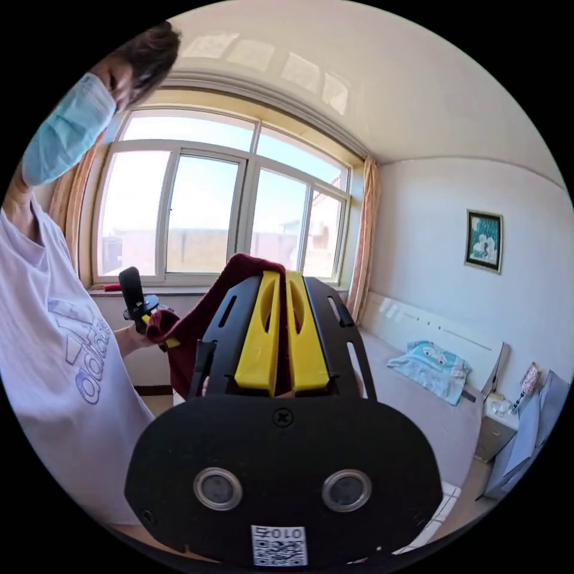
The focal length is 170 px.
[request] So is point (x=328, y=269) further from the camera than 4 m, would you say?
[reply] No
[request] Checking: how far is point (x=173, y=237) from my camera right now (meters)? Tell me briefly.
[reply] From the viewpoint of this photo, point (x=173, y=237) is 1.16 m away.
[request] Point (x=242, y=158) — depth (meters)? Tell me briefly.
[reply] The depth of point (x=242, y=158) is 1.23 m.
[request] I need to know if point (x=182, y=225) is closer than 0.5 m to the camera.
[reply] No
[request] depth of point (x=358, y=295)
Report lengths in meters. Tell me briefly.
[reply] Point (x=358, y=295) is at a depth of 1.98 m.
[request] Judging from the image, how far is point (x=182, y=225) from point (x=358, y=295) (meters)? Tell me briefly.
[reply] The distance separating point (x=182, y=225) and point (x=358, y=295) is roughly 2.03 m.
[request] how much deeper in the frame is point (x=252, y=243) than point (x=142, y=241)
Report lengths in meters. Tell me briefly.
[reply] Behind point (x=142, y=241), at a greater camera distance, sits point (x=252, y=243), by 0.52 m.
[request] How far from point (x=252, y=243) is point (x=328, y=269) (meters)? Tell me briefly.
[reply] Going straight from point (x=328, y=269) to point (x=252, y=243) covers 1.11 m.
